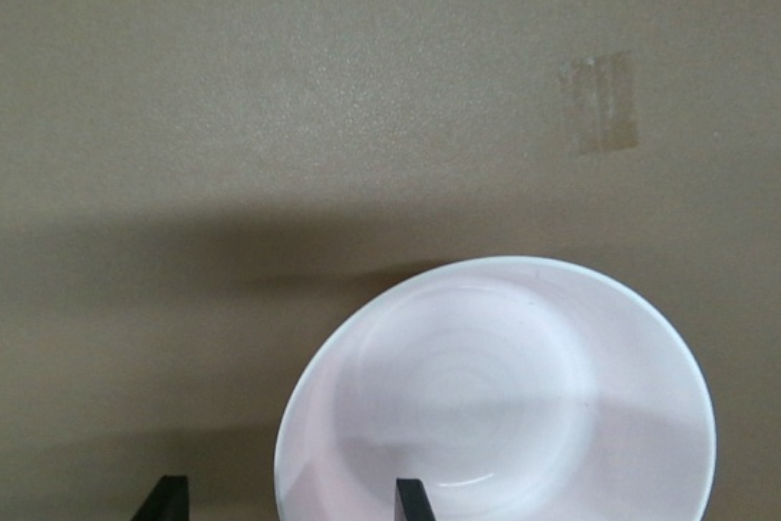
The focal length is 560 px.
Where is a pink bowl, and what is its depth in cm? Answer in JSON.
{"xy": [508, 418], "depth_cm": 19.1}
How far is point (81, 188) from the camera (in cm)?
17.3
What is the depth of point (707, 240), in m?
0.182
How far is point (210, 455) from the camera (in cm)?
19.3
